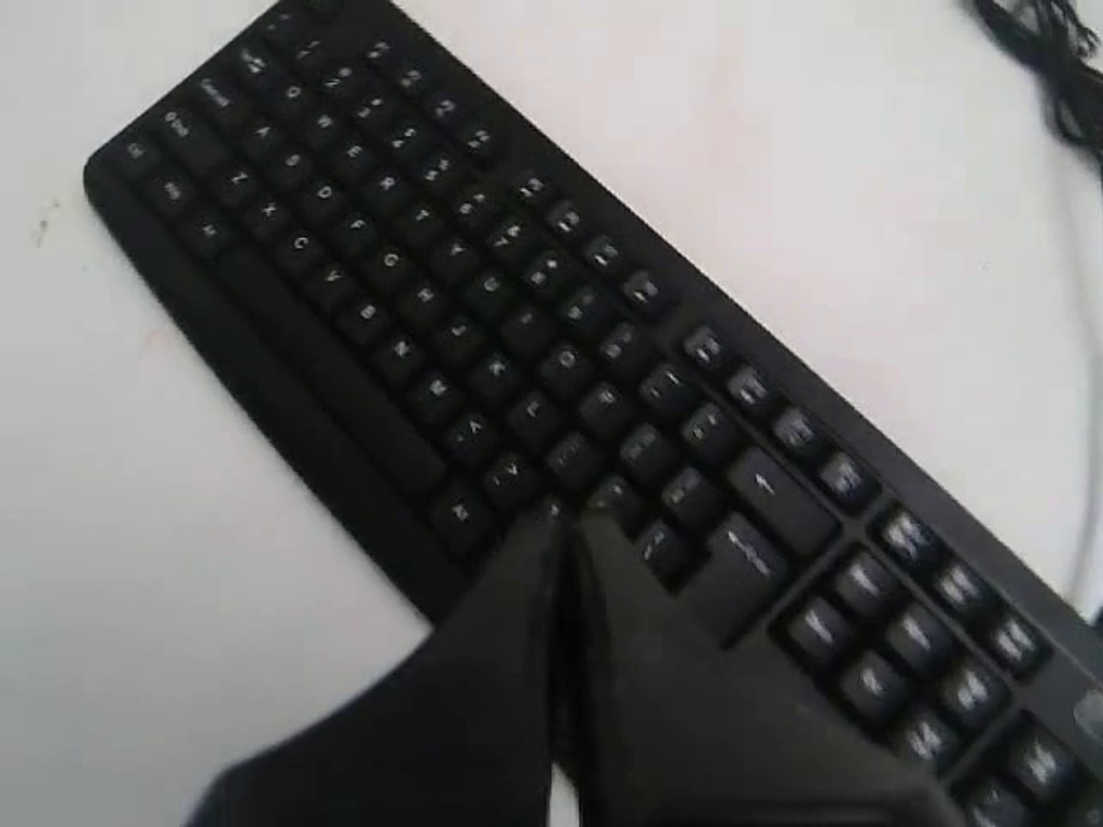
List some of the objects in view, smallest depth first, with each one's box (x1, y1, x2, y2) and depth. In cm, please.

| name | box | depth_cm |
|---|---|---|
| black computer keyboard | [86, 0, 1103, 827] | 29.1 |
| black cable | [972, 0, 1103, 600] | 32.4 |

